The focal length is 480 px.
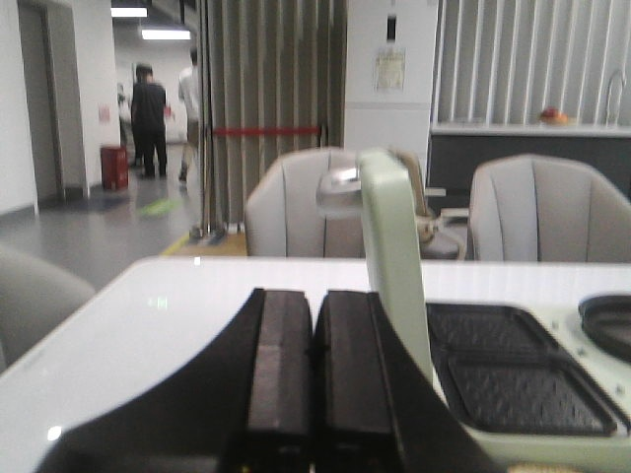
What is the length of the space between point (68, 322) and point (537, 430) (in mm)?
578

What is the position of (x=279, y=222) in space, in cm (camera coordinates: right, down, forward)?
(-11.1, 2.3, 144.8)

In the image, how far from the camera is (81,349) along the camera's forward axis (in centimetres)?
58.3

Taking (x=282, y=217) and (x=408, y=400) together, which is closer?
(x=408, y=400)

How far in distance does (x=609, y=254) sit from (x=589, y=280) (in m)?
0.55

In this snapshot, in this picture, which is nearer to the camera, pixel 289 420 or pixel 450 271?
pixel 289 420

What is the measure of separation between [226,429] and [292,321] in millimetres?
35

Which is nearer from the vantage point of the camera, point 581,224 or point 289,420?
point 289,420

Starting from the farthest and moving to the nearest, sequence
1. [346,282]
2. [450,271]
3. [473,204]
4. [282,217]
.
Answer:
[282,217], [473,204], [450,271], [346,282]

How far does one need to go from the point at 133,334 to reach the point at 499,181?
3.540ft

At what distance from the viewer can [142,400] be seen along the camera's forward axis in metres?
0.07

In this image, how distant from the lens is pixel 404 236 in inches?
12.70

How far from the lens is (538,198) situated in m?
1.40

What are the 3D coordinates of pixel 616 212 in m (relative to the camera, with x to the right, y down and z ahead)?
(0.796, -0.006, 1.293)

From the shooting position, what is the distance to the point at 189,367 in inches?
3.24

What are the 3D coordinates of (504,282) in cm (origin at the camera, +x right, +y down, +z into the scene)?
(32.2, 11.6, 83.2)

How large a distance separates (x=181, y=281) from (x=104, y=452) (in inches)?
30.89

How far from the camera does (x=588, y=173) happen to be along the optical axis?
1.36m

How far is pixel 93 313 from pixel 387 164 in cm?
51.2

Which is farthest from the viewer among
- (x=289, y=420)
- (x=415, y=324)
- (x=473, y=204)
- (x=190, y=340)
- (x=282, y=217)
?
(x=282, y=217)

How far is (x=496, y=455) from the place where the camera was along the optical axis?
35.2 cm

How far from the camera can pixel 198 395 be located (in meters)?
0.07

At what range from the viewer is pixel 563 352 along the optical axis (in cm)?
47.2
